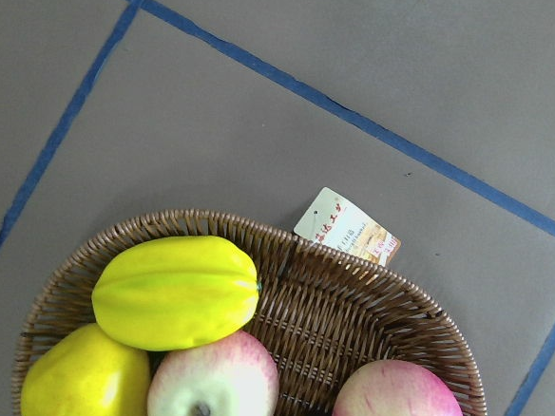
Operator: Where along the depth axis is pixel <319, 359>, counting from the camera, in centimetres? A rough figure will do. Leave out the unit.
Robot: 32
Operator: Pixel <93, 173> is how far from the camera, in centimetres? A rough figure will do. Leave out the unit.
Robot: 33
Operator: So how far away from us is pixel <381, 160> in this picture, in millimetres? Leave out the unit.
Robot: 329
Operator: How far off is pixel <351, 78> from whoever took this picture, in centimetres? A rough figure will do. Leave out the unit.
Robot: 33
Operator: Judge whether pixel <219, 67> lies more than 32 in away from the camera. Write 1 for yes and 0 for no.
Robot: 0
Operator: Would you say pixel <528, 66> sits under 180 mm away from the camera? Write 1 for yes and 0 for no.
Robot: 0
